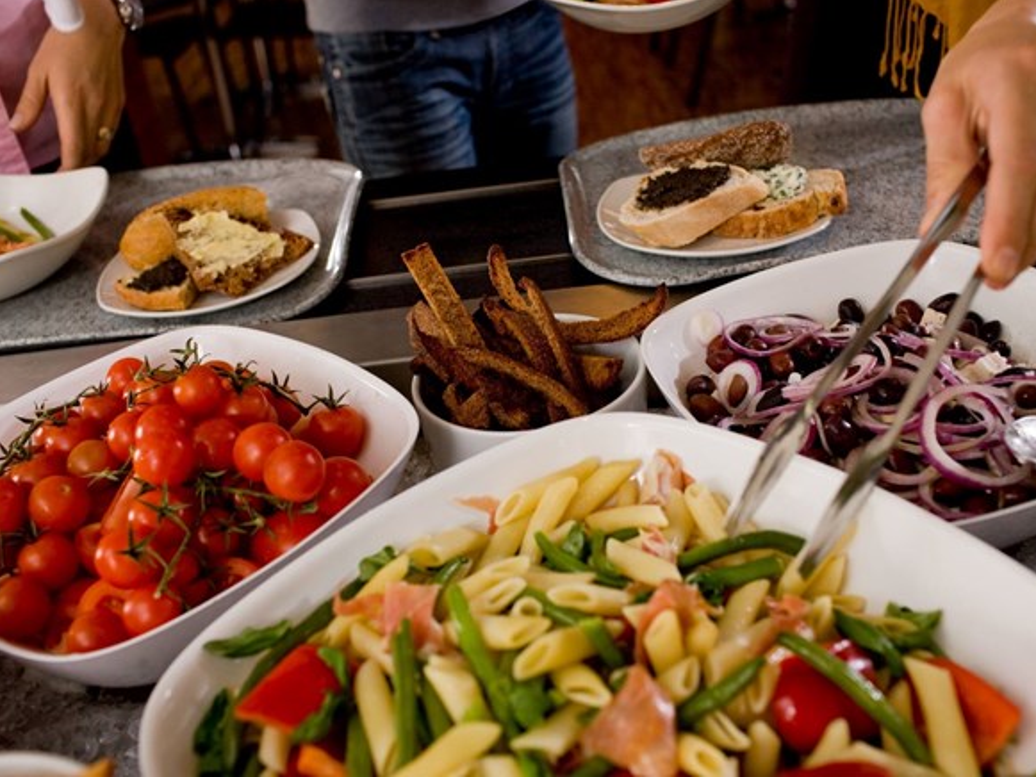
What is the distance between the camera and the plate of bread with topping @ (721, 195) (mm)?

1123

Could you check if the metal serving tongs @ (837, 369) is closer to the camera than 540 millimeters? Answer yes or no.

No

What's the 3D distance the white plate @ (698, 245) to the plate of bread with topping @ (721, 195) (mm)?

43

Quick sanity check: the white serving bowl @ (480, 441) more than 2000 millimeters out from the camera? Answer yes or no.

No

